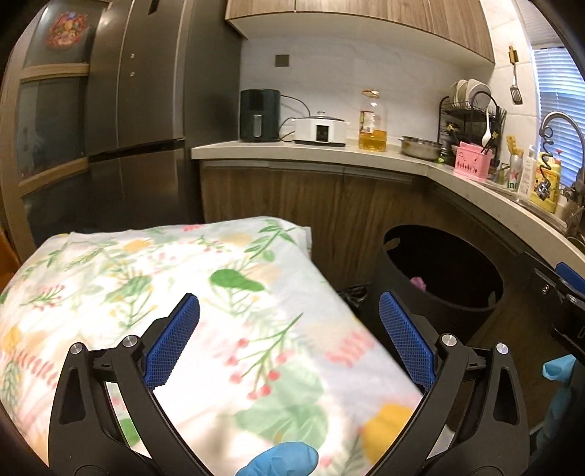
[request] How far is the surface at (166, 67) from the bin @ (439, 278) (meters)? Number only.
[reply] 1.108
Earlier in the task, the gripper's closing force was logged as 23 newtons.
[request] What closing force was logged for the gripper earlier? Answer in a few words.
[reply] 23 newtons
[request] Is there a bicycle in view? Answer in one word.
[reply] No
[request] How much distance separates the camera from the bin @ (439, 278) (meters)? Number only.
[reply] 0.377
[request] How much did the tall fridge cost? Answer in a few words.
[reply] Can't tell from the photo.
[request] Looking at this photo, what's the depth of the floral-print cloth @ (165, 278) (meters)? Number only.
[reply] 0.308
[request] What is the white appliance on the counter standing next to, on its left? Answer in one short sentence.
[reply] It is next to a dark, boxy appliance.
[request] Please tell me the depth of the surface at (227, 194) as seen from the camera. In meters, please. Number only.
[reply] 0.942
